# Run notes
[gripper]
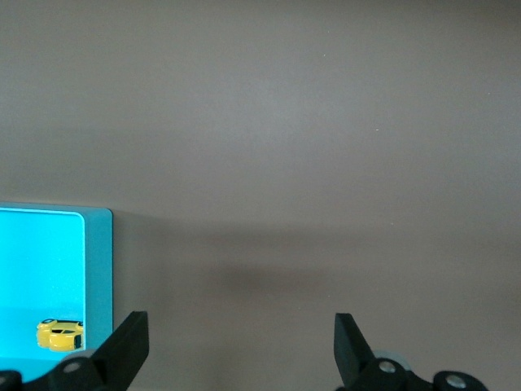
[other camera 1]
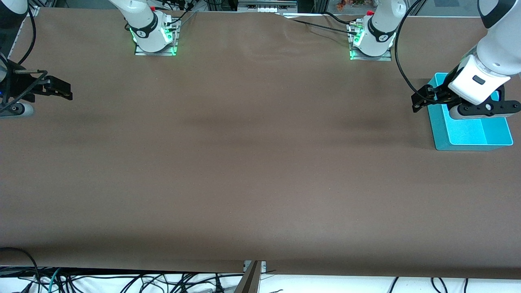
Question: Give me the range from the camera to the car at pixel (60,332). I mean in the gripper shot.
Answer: 22.1 inches

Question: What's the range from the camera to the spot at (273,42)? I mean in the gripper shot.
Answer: 20.8 inches

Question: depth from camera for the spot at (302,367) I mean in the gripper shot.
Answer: 23.3 inches

